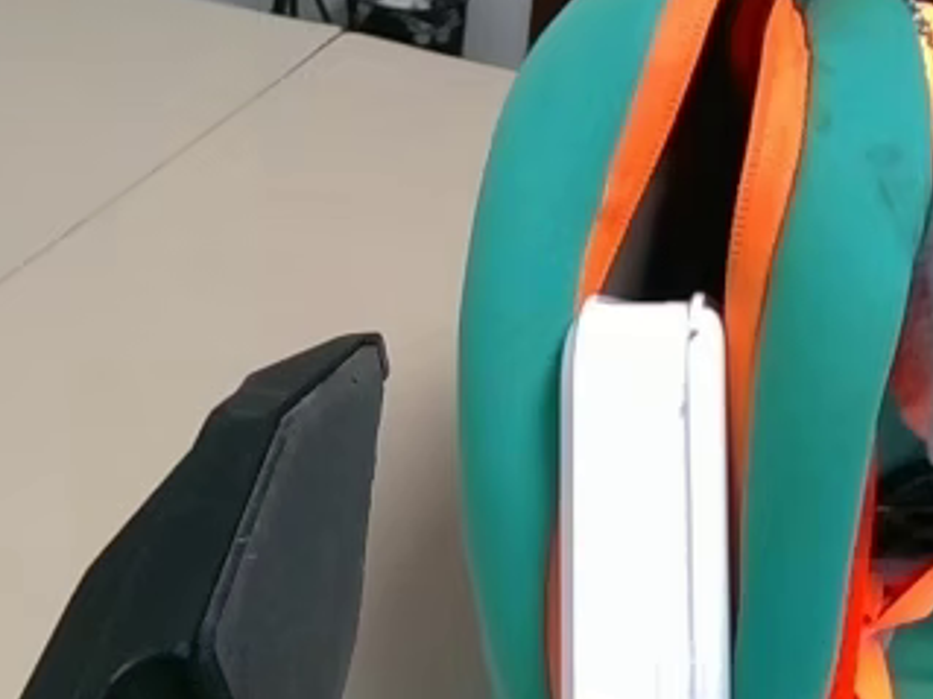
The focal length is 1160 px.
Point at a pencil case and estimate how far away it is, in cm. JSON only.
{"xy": [644, 533], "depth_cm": 20.3}
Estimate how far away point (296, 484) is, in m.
0.097
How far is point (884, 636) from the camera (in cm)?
31.4
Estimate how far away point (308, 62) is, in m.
0.748
